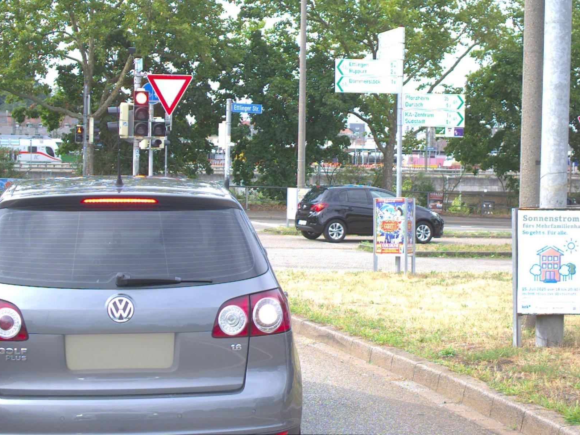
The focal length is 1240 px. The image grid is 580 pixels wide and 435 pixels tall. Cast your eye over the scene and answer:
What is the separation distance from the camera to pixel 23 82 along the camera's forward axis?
139 ft

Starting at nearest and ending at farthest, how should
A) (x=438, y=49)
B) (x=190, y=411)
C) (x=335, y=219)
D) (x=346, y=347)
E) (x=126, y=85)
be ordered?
1. (x=190, y=411)
2. (x=346, y=347)
3. (x=335, y=219)
4. (x=126, y=85)
5. (x=438, y=49)

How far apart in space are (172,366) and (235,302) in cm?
40

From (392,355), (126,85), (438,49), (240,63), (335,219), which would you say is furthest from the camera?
(438,49)

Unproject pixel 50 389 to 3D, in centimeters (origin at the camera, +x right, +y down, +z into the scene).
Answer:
(-103, 74, 536)

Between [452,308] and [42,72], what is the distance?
1237 inches

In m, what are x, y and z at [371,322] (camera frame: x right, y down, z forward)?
(0.81, 1.04, 12.36)

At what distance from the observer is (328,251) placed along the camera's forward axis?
28.5 metres

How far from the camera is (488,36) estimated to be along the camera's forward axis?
47.8m

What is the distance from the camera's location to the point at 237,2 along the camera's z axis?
4247cm

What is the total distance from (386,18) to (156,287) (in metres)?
40.1

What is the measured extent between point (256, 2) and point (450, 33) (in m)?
7.62

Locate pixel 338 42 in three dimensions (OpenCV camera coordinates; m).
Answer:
(1.88, -6.82, 48.64)

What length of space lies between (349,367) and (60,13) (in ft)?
123

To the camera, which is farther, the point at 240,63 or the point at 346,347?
the point at 240,63

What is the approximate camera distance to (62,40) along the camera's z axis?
46.8 metres

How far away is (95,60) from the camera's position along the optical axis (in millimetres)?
44595

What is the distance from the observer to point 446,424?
809 cm

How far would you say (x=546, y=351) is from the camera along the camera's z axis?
10211 mm

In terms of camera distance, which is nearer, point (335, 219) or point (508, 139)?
point (335, 219)

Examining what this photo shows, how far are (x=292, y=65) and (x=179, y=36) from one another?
185 inches

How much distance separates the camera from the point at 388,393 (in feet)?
30.4

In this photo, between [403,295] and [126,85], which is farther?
[126,85]
